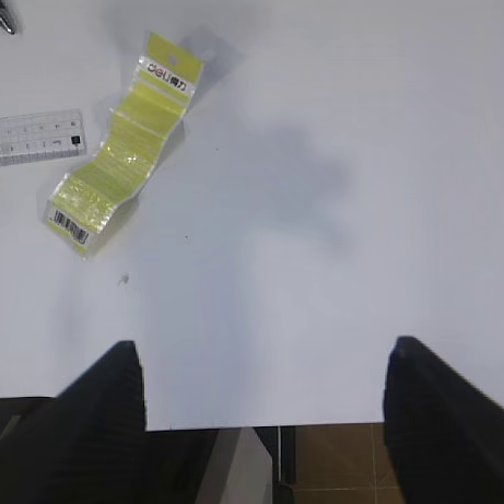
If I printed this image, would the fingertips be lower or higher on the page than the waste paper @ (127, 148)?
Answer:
lower
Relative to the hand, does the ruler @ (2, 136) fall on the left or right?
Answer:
left
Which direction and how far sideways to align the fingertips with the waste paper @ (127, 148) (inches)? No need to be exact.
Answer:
left: 3
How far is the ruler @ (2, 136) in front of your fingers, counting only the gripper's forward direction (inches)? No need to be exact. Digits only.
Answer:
10
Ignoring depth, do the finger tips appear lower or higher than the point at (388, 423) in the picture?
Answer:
higher
